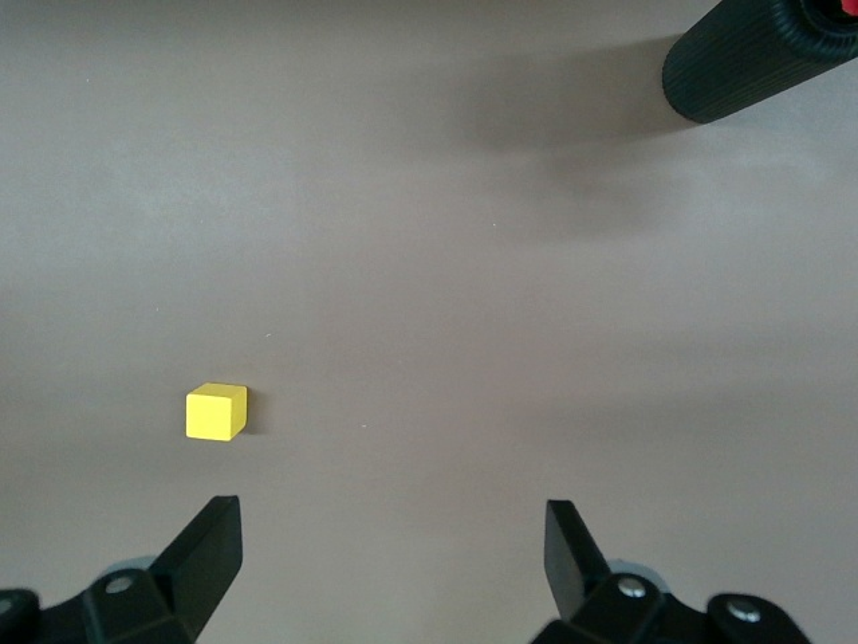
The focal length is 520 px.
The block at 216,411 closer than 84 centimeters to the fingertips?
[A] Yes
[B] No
A

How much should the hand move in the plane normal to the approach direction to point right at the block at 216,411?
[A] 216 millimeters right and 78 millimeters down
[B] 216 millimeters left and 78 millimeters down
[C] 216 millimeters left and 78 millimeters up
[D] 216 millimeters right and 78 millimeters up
B

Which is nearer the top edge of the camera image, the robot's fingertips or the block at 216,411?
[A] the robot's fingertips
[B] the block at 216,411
B

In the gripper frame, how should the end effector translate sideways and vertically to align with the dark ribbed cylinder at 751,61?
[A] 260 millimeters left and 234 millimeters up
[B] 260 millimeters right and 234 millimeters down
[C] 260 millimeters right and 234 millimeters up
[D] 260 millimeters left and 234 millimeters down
C

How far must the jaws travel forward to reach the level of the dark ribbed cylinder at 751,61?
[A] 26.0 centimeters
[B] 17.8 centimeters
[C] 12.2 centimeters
A

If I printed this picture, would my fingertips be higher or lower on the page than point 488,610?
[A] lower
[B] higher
B

